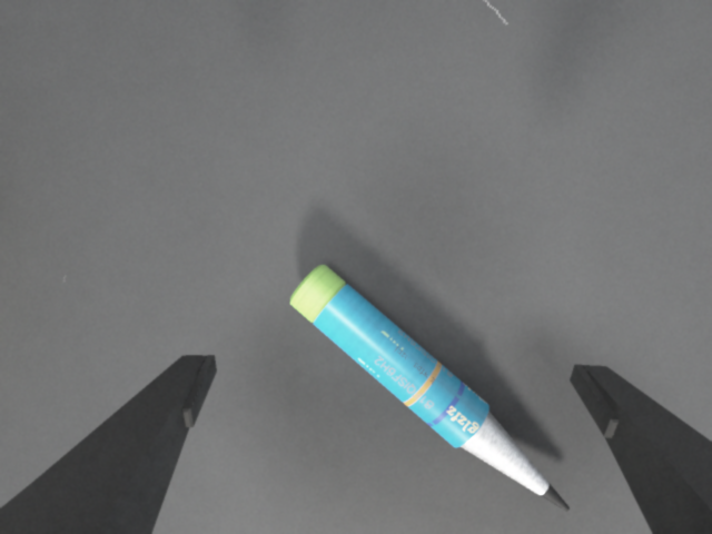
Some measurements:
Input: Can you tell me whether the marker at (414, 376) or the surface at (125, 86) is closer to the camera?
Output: the marker at (414, 376)
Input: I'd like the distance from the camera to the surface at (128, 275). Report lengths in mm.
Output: 172 mm
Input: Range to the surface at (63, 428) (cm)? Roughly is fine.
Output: 18 cm
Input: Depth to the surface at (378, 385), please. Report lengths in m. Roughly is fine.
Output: 0.16 m
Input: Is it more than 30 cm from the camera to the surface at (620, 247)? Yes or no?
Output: no
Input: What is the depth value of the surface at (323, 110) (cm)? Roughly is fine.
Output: 16 cm
